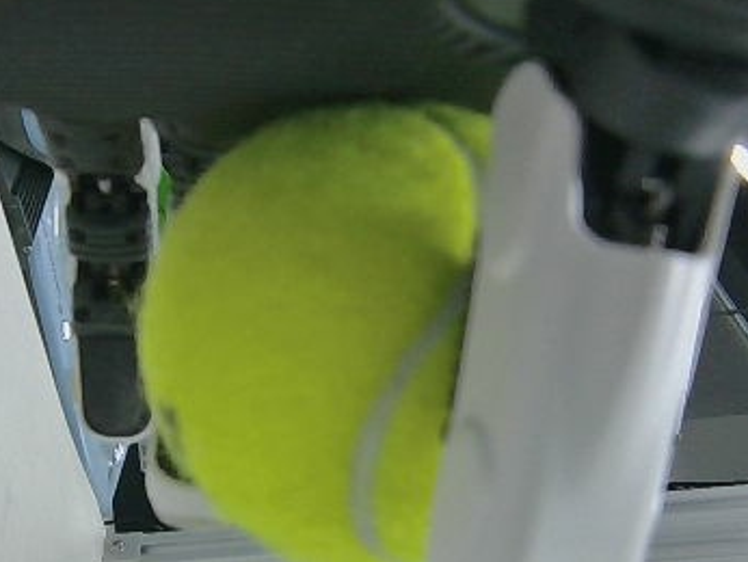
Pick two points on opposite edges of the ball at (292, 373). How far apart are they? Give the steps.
Actual span ≈ 4.7 cm
Endpoints: (266, 545), (333, 109)
Span in the image = √((333 − 266)² + (545 − 109)²) = 441 px
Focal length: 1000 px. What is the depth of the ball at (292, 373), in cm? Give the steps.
Distance = focal length × actual span / span in the image = 1000 × 4.7 / 441 = 10.7 cm
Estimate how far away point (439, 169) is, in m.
0.097
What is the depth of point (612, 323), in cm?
7.6
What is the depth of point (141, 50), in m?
0.090
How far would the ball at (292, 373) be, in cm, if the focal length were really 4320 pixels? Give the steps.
Distance = focal length × actual span / span in the image = 4320 × 4.7 / 441 = 46.0 cm
